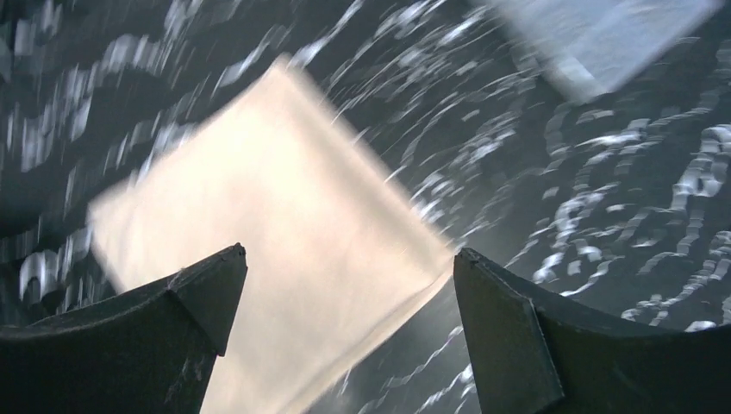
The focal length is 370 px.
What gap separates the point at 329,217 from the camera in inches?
13.33

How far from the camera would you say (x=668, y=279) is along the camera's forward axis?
12.77 inches

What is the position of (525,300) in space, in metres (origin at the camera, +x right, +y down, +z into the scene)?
(0.038, 0.021, 0.088)

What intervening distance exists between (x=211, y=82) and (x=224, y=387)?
284 mm

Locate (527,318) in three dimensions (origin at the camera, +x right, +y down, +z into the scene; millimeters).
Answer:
(36, 24, 83)

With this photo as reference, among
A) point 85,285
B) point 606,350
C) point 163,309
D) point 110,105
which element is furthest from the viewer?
point 110,105

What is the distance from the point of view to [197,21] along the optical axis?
37.9cm

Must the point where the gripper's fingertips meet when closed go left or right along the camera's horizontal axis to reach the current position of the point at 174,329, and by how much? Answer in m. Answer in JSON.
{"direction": "left", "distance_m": 0.040}

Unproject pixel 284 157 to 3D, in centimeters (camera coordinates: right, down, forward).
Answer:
(-7.6, -5.0, 34.8)

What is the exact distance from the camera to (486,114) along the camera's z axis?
1.164ft

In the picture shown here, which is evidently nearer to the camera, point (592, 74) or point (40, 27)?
point (592, 74)

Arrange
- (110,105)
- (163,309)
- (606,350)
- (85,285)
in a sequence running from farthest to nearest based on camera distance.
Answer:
(110,105) → (85,285) → (163,309) → (606,350)

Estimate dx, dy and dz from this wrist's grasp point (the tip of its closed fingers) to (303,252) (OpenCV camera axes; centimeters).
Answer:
(-4.8, 1.9, 18.4)

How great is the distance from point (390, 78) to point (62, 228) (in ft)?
1.120

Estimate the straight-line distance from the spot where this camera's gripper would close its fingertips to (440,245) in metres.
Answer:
0.198

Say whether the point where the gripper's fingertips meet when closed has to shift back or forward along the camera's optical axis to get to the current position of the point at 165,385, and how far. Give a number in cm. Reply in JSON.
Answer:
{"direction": "back", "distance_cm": 6.0}

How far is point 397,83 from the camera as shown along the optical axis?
36.2 cm

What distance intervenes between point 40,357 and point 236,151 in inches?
12.38

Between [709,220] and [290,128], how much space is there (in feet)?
1.281

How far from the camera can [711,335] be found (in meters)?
0.043

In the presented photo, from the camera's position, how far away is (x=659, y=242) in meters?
0.330

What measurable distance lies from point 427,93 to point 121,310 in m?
0.328

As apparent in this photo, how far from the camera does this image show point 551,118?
35.2 centimetres

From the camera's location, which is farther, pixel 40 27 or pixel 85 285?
pixel 40 27

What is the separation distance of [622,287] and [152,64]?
49.2 cm

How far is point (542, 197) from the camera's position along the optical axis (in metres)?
0.340

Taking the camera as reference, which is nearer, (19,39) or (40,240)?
(40,240)
